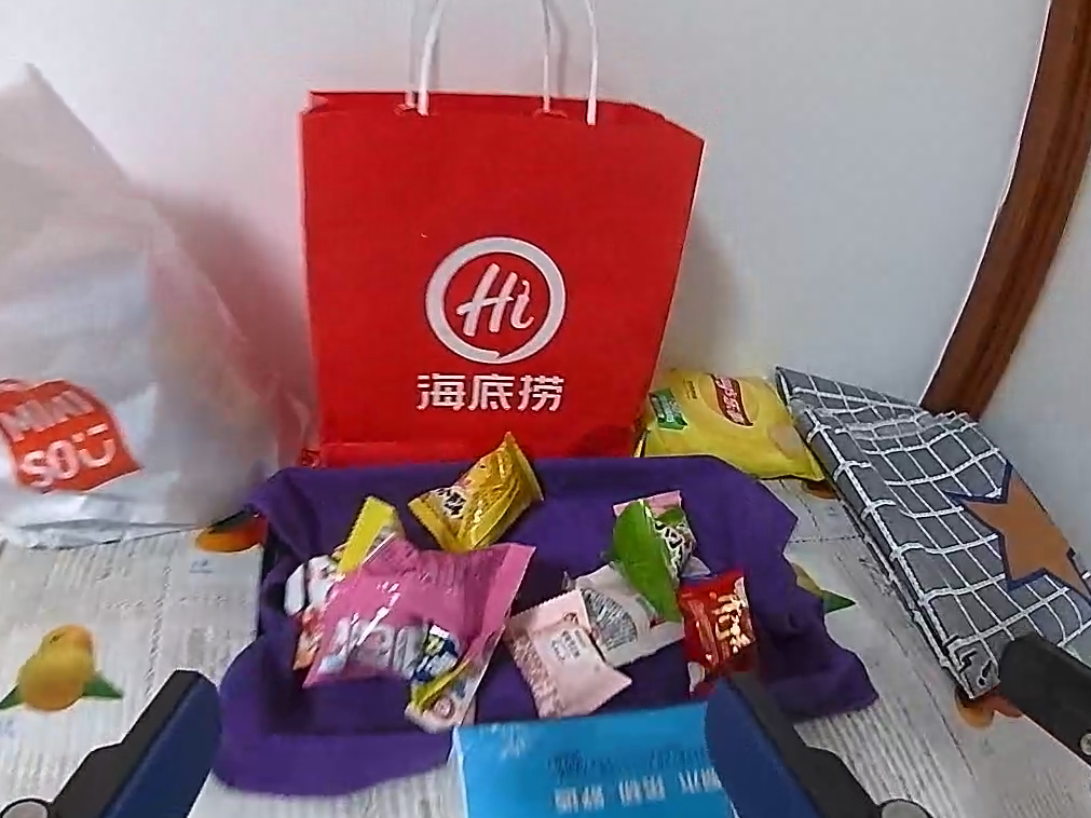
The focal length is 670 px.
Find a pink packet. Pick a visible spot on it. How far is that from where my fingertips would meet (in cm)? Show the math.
Where the fingertips would meet: at (462, 673), depth ≈ 13.1 cm
Pink packet: at (381, 614), depth ≈ 31.6 cm
Ahead = object depth - fingertip depth = 31.6 - 13.1 = 18.5 cm
Right of the fingertips ≈ -4.0 cm
Down from the fingertips ≈ 2.0 cm
Distance = sqrt(ahead^2 + right^2 + down^2) = sqrt(18.5^2 + (-4.0)^2 + 2.0^2) = 19.0 cm
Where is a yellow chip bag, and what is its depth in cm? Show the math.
Position in the image: (483, 502)
Edges: (432, 535), (530, 466)
Span in pixels = sqrt((530 - 432)^2 + (535 - 466)^2) = 120 px
Physical span ≈ 8.0 cm
Distance = focal length * physical span / span in pixels = 670 * 8.0 / 120 = 44.7 cm
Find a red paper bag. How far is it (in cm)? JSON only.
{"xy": [495, 248], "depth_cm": 36.3}
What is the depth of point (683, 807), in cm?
25.7
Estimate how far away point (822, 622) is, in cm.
38.2
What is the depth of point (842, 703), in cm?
35.4
